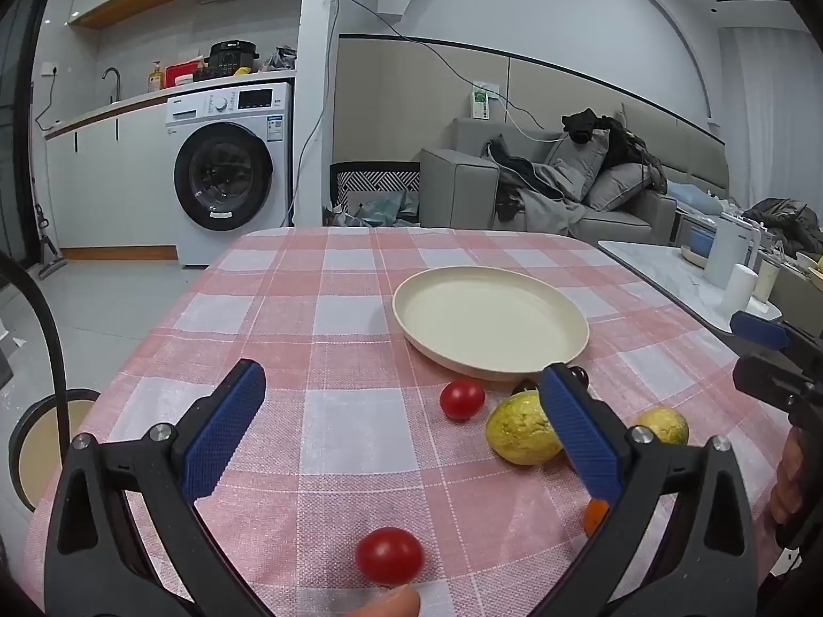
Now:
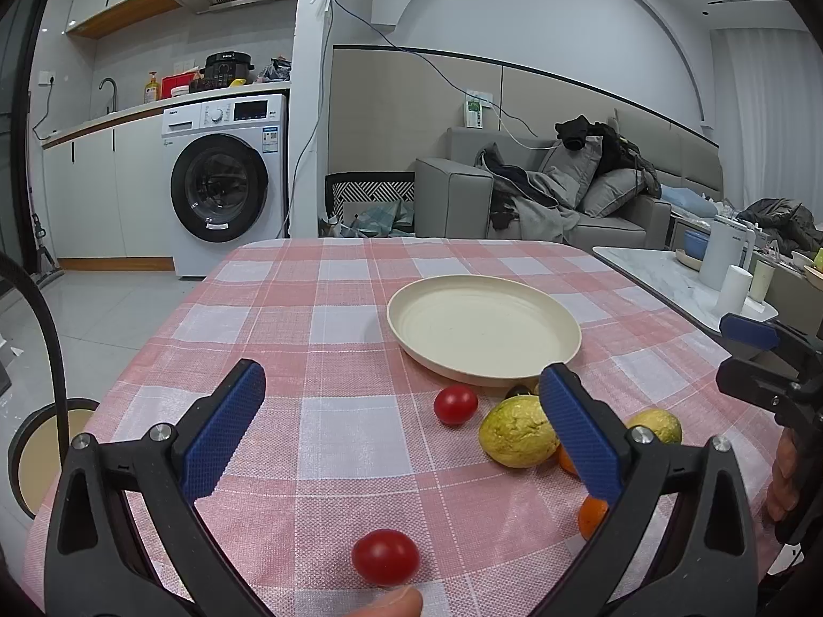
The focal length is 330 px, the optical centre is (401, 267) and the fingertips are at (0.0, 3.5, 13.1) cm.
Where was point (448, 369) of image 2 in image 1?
[455, 362]
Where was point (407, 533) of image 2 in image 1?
[411, 530]
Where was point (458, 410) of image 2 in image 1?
[464, 405]
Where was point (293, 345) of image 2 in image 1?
[297, 335]
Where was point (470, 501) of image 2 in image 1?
[476, 499]
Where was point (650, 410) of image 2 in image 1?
[657, 409]
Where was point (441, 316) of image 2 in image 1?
[448, 307]
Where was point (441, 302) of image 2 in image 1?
[448, 294]
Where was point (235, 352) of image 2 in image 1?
[238, 342]
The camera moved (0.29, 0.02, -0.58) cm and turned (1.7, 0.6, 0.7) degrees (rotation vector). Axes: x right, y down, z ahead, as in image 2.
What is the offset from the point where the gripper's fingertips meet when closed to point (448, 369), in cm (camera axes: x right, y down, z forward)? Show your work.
Same point in image 1: (455, 362)
Lens distortion: small
Corrected for the turn = (455, 362) rotated by (-1.7, -0.6, -0.7) degrees = (453, 372)
Parallax in x = 453 - 448 = 5 px, too small to triangulate
Depth by eye ~ 23.8 cm
Right of the camera ~ 3.6 cm
Down from the camera ~ 7.7 cm
Offset = (right, down, depth) - fingertips = (3.6, 7.7, 23.8) - (0.0, 3.5, 13.1) = (3.6, 4.2, 10.7) cm
Would the fingertips close on that exact spot? no
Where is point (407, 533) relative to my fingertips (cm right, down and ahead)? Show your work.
Same point in image 1: (411, 530)
Lens distortion: significant, but it mostly cancels in the depth
Corrected for the turn = (411, 530) rotated by (-1.7, -0.6, -0.7) degrees = (411, 546)
Parallax in y = 546 - 533 = 13 px
Pixels from centre = 546 - 267 = 279 px
Depth = (focal length * move down - pixels from centre * move ahead) / parallax = (330 * 0.02 - 279 * (-0.58)) / 13 = (6.6 - (-161.82)) / 13 = 168.42 / 13 = 13.0 cm
Right of the camera ~ 0.3 cm
Down from the camera ~ 13.9 cm
Offset = (right, down, depth) - fingertips = (0.3, 13.9, 13.0) - (0.0, 3.5, 13.1) = (0.3, 10.4, -0.1) cm
Would the fingertips close on that exact spot? no
